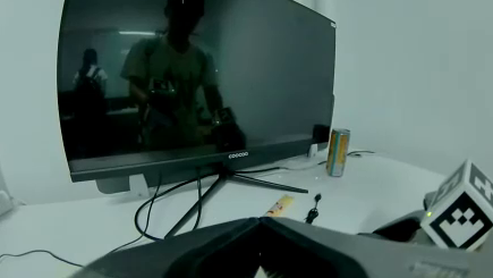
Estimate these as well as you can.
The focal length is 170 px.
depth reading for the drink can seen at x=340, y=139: 0.448 m
